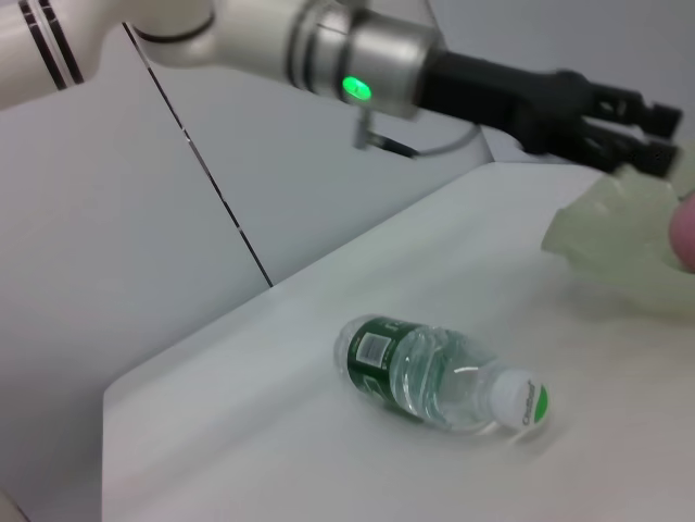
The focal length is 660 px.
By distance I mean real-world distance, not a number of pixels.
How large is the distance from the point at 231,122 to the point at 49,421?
43.3cm

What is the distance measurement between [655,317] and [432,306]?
210 millimetres

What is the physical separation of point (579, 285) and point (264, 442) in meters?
0.278

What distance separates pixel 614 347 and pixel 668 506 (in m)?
0.141

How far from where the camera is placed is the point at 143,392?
2.417 ft

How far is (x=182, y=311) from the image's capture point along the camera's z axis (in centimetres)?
85.9

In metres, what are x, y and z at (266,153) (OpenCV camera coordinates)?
(-0.115, -0.142, 0.857)

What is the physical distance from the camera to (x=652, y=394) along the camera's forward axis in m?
0.379

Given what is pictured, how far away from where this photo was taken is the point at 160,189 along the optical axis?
0.820 m

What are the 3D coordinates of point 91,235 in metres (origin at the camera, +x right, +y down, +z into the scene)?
(-0.318, -0.033, 0.800)

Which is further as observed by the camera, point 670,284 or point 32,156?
point 32,156

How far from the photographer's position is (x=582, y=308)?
492 millimetres

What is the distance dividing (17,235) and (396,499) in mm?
587

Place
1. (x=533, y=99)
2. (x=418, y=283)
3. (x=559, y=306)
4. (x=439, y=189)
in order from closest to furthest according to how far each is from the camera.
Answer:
1. (x=533, y=99)
2. (x=559, y=306)
3. (x=418, y=283)
4. (x=439, y=189)

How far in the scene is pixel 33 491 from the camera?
823 mm

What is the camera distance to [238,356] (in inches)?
27.90

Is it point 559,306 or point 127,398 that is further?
point 127,398

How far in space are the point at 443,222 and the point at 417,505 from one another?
0.471 meters

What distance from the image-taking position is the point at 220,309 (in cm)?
87.8

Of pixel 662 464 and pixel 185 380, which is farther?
pixel 185 380

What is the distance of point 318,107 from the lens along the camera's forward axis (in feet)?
2.838

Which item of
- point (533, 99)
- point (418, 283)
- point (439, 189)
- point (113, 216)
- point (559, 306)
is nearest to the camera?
point (533, 99)

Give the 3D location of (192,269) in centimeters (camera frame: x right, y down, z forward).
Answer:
(-21.0, 0.8, 85.3)
